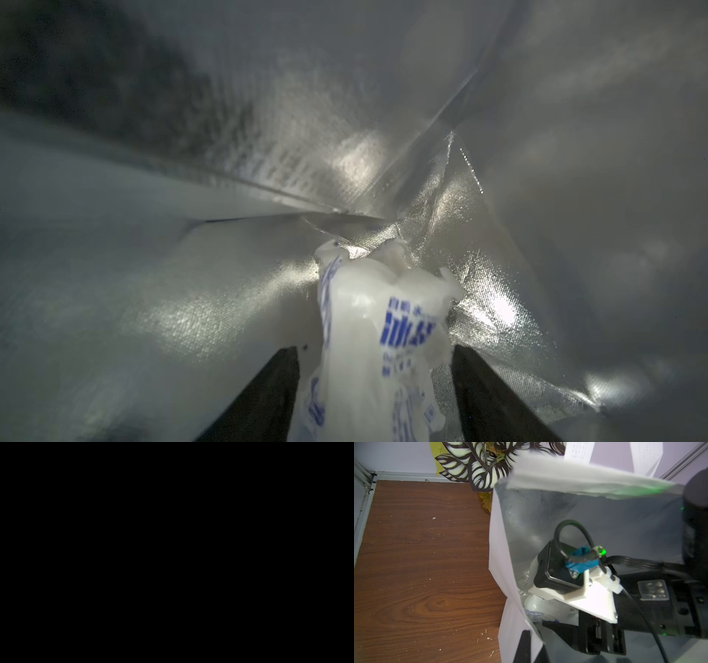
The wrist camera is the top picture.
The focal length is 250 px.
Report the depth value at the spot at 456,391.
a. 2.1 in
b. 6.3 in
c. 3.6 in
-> c
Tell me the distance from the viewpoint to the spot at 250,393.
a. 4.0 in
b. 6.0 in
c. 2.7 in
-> c
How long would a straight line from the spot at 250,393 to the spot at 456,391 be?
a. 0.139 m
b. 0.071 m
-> b
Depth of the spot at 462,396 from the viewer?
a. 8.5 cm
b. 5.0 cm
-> a
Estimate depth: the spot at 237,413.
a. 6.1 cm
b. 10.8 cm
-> a
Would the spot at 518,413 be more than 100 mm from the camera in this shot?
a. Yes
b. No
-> b
